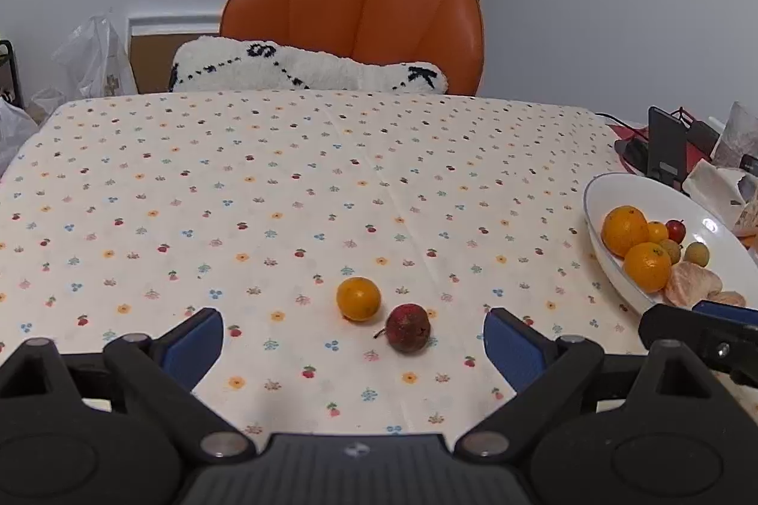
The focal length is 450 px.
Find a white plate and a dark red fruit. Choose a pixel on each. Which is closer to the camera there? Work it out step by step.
White plate: pixel (661, 203), depth ≈ 35.6 cm
Dark red fruit: pixel (408, 322), depth ≈ 22.3 cm
Comparison: 22.3 < 35.6
Closer: dark red fruit
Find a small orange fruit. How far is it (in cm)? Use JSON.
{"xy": [624, 225], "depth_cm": 30.2}
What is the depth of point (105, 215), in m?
0.28
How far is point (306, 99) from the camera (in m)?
0.47
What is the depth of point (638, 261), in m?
0.28
